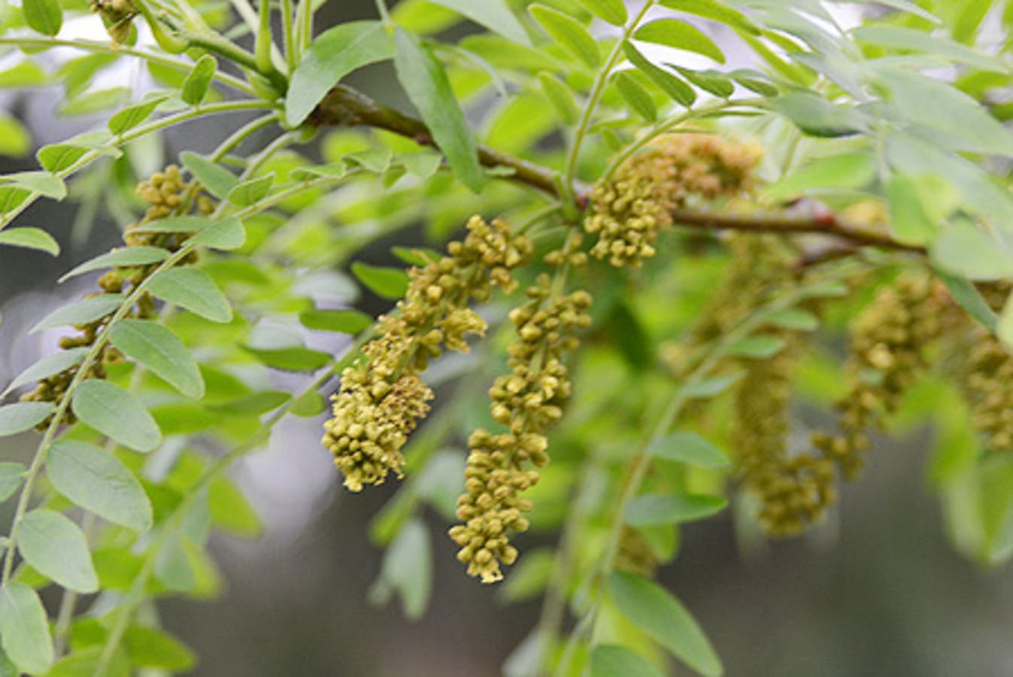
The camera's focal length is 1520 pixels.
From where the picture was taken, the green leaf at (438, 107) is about 28 centimetres away.
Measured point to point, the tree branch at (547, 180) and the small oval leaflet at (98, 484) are 11 centimetres apart.
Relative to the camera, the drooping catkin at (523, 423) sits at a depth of 26 centimetres.
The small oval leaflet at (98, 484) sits 25 centimetres from the camera.
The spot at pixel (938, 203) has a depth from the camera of 21 centimetres.
